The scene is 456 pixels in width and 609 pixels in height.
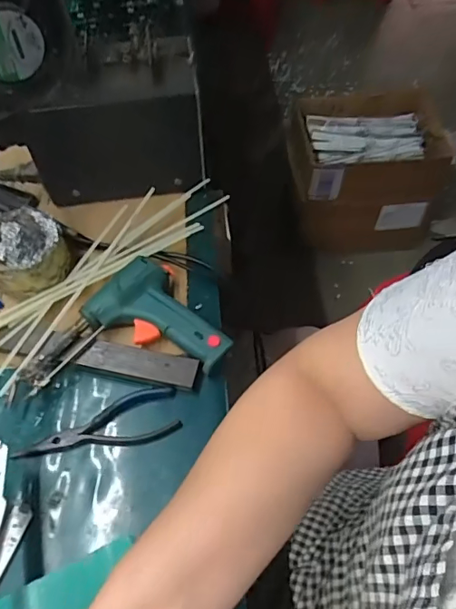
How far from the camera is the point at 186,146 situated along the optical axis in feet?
1.861

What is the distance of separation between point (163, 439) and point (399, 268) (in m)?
1.197

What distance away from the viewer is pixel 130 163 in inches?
22.73

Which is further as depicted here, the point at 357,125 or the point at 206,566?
the point at 357,125

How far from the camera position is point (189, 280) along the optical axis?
54.8 cm

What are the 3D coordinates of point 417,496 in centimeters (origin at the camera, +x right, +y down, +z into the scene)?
(10.1, 10.2, 26.7)

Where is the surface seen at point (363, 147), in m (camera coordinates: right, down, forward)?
(0.337, -0.390, 1.299)

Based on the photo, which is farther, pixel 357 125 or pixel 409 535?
pixel 357 125

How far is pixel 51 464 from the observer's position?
1.518 ft

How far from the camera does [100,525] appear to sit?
16.74 inches

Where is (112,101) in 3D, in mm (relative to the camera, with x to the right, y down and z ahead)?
(-112, -197, 508)

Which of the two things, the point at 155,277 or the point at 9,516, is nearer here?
the point at 9,516

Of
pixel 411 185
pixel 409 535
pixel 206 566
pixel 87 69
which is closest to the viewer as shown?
pixel 409 535

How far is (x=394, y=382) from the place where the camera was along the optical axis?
0.984ft

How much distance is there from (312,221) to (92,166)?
78.2cm

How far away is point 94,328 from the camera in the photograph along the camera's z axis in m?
0.510

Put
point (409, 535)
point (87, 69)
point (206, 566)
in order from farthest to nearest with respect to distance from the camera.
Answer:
1. point (87, 69)
2. point (206, 566)
3. point (409, 535)

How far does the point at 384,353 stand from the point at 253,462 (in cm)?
10.5

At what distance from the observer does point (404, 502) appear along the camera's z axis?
275 mm

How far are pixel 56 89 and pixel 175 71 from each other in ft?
0.382

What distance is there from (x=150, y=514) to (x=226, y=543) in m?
0.146

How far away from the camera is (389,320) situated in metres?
0.306

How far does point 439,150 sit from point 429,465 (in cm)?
107.4
